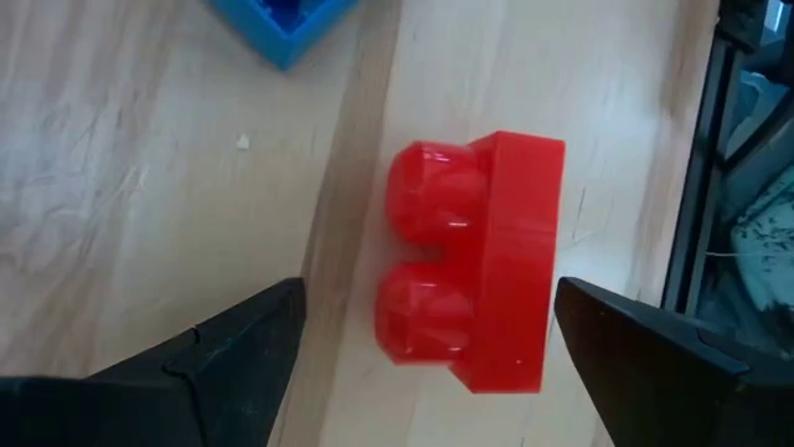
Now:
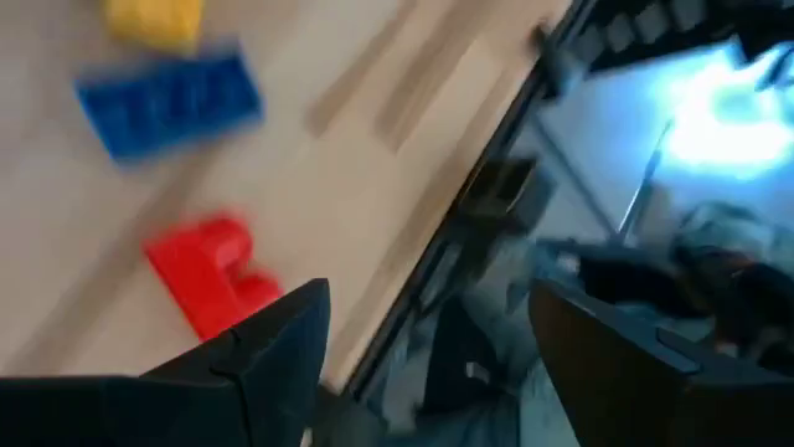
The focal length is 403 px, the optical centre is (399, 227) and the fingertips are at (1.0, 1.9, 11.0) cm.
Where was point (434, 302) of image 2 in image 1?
[740, 146]
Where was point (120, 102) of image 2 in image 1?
out of view
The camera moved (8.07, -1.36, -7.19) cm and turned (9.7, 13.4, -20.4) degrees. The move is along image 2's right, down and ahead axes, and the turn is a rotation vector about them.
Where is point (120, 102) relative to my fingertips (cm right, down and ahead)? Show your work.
In image 1: out of view, so can't triangulate
Estimated depth: about 15.5 cm
Right of the camera: about -10.9 cm
Down from the camera: about -4.9 cm
From the fingertips = (right, down, depth) - fingertips = (-10.9, -4.9, 15.5) - (1.0, 1.9, 11.0) = (-11.9, -6.8, 4.5) cm
Would closing now pinch that exact spot? no
